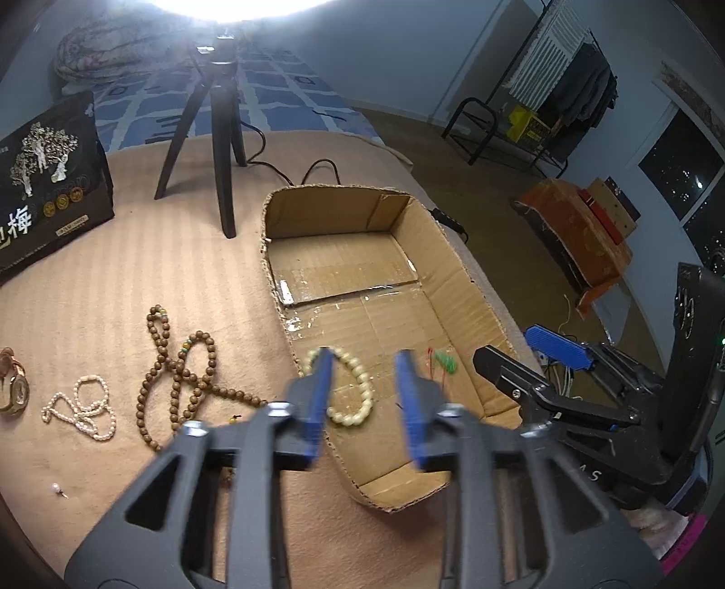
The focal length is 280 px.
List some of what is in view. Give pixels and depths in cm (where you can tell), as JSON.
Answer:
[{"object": "cream bead bracelet", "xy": [356, 390]}, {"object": "brown bead necklace", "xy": [181, 376]}, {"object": "black printed bag", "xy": [41, 195]}, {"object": "watch", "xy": [14, 385]}, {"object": "small pearl", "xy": [57, 488]}, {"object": "open cardboard box", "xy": [458, 267], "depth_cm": 26.5}]

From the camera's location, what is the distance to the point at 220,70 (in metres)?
0.167

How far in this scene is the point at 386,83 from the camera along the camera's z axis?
1423mm

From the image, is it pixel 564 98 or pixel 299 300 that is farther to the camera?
pixel 564 98

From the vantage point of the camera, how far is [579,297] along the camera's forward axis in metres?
1.153

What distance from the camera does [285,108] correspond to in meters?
0.503

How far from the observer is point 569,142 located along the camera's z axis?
1.626m

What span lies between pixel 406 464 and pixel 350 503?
0.056 metres

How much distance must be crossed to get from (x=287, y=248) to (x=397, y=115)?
6.004 feet

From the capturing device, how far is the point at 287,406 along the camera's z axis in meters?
0.081

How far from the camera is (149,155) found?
283mm

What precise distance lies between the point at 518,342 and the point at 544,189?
4.354 feet

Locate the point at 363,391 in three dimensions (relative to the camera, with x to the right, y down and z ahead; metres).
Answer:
(0.000, 0.084, 0.213)

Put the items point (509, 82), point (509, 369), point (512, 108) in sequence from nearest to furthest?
point (509, 369) < point (509, 82) < point (512, 108)

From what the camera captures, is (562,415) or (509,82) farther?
(509,82)

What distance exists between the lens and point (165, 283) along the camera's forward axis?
0.684ft

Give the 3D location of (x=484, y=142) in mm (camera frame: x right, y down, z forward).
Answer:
(734, -870, 1415)

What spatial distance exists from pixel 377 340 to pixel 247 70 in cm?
90.4
